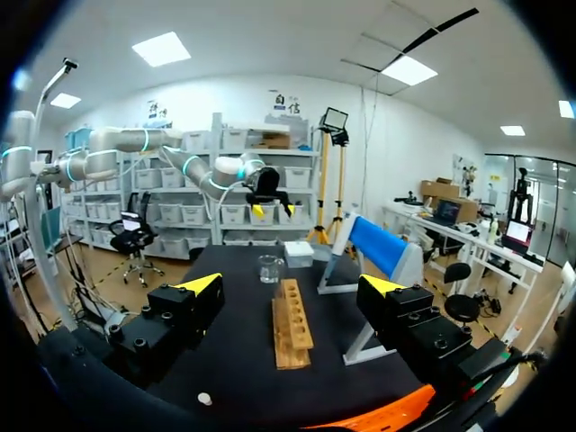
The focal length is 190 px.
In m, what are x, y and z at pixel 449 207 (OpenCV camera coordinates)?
(1.750, -0.029, 1.568)

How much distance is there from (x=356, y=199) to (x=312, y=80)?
190.1cm

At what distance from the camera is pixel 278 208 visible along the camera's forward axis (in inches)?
83.23

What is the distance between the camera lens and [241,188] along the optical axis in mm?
2009

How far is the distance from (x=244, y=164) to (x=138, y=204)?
5.588ft

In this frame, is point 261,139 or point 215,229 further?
point 261,139

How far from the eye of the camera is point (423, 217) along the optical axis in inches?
70.25

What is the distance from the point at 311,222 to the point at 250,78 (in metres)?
2.197

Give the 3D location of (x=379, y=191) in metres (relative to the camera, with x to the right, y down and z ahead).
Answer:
(1.365, -0.293, 2.731)

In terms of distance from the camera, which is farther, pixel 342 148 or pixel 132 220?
pixel 342 148

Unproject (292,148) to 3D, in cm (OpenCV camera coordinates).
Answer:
(0.6, -81.6, 245.3)

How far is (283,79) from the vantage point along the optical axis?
89.28 inches

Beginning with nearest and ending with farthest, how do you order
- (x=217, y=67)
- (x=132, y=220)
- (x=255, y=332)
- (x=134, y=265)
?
(x=255, y=332) < (x=132, y=220) < (x=134, y=265) < (x=217, y=67)

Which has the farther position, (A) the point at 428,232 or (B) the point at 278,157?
(A) the point at 428,232

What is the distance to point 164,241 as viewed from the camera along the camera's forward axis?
1912 mm

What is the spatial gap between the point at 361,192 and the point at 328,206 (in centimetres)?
55.5

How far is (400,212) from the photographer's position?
82.82 inches

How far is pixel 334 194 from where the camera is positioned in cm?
261.2

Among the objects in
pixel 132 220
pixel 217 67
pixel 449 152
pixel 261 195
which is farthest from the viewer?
pixel 449 152

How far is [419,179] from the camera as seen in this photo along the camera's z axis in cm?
283.2

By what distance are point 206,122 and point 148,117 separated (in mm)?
1093

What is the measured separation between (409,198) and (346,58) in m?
2.006

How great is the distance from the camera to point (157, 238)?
194.0 centimetres
